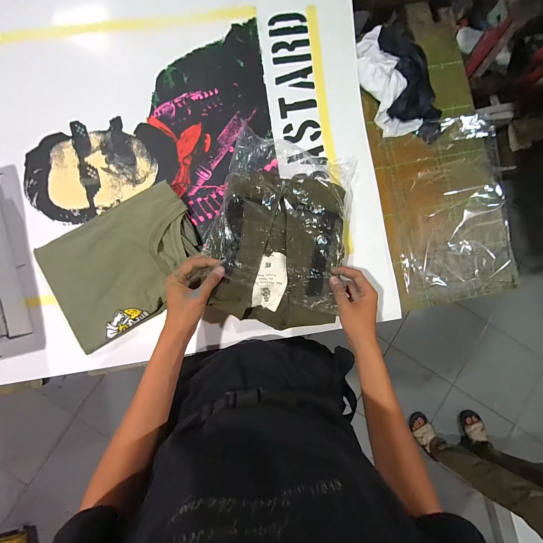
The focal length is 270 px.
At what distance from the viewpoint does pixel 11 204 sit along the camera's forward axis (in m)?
0.523

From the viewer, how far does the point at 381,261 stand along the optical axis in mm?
535

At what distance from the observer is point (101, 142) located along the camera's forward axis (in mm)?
527

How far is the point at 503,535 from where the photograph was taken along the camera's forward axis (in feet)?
4.064

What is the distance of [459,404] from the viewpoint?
1.338 meters

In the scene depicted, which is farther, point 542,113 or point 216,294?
point 542,113

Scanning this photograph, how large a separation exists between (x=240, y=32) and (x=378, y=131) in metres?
0.339

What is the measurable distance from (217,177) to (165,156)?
0.368 feet

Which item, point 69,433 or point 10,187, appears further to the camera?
point 69,433

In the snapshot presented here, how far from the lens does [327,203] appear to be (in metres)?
0.499

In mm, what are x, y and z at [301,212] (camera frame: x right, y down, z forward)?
(57, -111, 502)

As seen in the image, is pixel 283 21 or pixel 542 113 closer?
pixel 283 21

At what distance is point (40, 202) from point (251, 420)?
1.875 ft

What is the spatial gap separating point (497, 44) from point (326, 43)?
0.532 meters

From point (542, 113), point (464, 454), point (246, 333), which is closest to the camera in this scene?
point (246, 333)

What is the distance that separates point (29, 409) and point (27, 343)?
1.366 metres

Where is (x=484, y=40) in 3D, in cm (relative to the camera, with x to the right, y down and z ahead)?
(58.6, -63.3, 72.8)

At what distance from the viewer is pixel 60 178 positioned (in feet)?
1.733

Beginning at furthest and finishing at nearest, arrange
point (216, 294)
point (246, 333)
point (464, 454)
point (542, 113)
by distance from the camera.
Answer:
point (542, 113)
point (464, 454)
point (246, 333)
point (216, 294)

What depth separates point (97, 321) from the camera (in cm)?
49.2

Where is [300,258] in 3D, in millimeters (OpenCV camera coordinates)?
(52, -23, 477)

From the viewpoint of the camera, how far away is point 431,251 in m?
0.543

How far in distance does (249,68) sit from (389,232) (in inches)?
17.22
